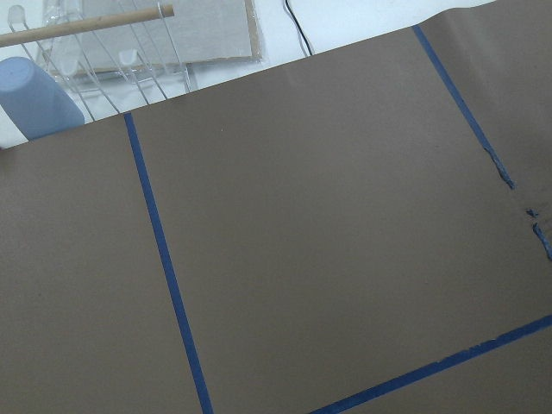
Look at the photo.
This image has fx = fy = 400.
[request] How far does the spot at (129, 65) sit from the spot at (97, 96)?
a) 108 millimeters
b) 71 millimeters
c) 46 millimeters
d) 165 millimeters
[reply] d) 165 millimeters
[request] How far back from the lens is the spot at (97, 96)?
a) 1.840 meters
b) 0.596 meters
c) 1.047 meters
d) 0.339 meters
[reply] b) 0.596 meters
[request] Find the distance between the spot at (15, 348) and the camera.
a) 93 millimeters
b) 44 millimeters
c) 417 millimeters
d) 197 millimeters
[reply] c) 417 millimeters
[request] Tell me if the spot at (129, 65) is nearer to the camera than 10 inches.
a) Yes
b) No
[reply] b) No
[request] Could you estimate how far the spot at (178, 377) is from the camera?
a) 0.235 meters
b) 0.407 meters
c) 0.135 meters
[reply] b) 0.407 meters
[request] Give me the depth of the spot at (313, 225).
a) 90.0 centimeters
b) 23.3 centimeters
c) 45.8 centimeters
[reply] c) 45.8 centimeters
